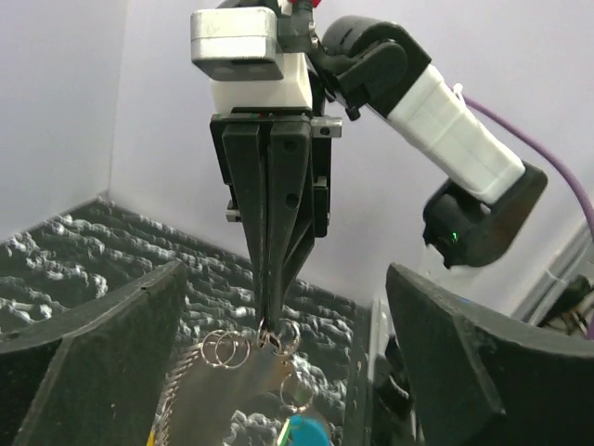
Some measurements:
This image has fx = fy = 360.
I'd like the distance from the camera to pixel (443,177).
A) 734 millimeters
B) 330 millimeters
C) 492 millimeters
A) 734 millimeters

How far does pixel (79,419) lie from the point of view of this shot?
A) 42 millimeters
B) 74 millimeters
B) 74 millimeters

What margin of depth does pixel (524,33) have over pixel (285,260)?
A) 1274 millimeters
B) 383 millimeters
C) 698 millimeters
B) 383 millimeters

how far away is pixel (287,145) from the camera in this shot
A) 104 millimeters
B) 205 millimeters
B) 205 millimeters

